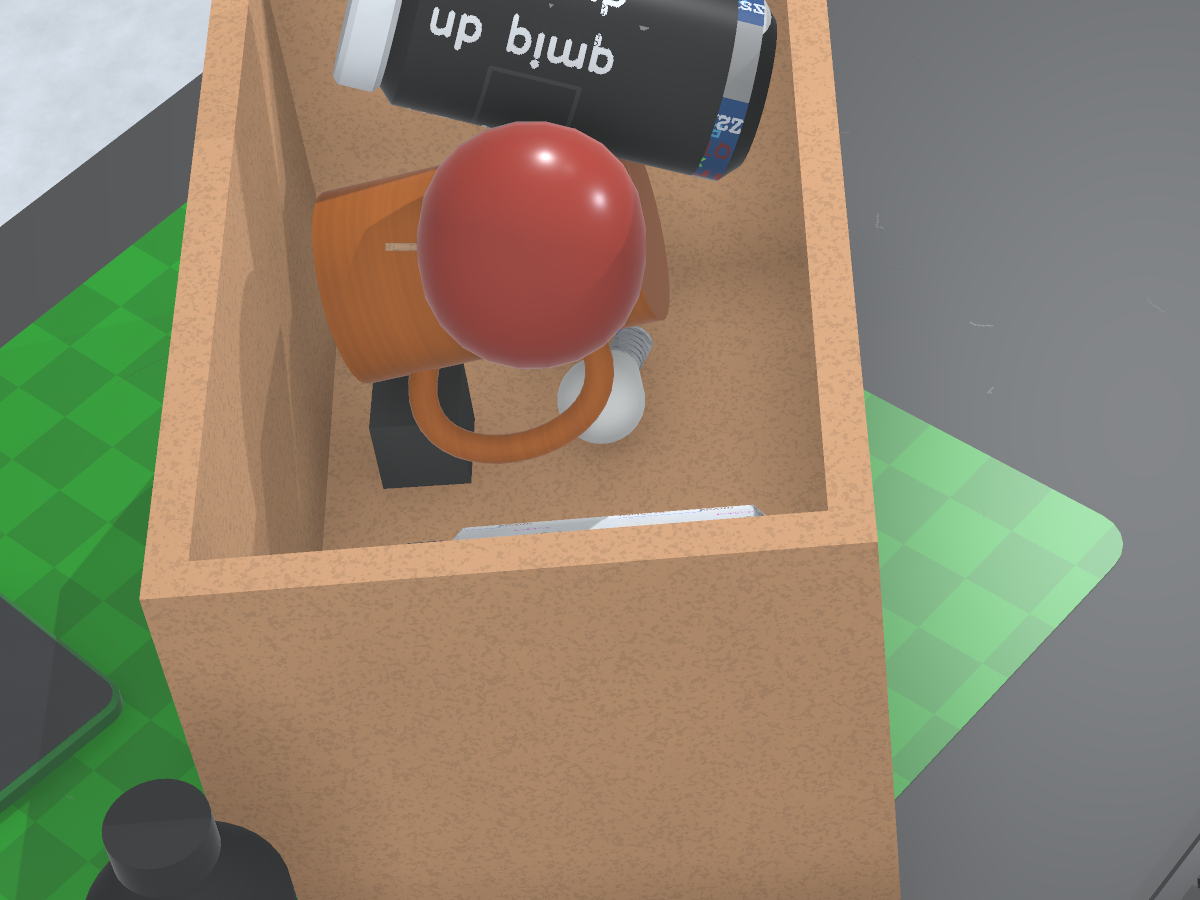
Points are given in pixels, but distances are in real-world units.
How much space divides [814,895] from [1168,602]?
0.17 metres

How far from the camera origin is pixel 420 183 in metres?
1.03

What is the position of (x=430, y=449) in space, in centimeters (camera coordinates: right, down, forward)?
(-5.9, 0.0, 106.8)

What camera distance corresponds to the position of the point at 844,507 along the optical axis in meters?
0.83

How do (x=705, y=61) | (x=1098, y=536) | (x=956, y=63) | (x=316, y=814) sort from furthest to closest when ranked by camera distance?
(x=956, y=63) → (x=1098, y=536) → (x=705, y=61) → (x=316, y=814)

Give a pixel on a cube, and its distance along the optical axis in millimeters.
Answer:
[407, 441], 1065 millimeters

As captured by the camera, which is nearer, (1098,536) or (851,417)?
(851,417)

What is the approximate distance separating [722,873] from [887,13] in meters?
0.43

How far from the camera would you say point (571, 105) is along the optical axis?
0.97 metres

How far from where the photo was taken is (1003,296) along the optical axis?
1.12 metres

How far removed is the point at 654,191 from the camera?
111.6cm

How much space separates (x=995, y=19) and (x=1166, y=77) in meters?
0.08

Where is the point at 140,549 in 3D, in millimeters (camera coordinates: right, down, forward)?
(-161, 35, 1080)

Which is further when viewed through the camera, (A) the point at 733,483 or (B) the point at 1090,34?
(B) the point at 1090,34

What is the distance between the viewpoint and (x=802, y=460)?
1.07 m

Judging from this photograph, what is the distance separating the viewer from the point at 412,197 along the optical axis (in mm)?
1025

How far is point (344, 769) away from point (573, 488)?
0.21m

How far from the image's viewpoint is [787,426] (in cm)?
108.3
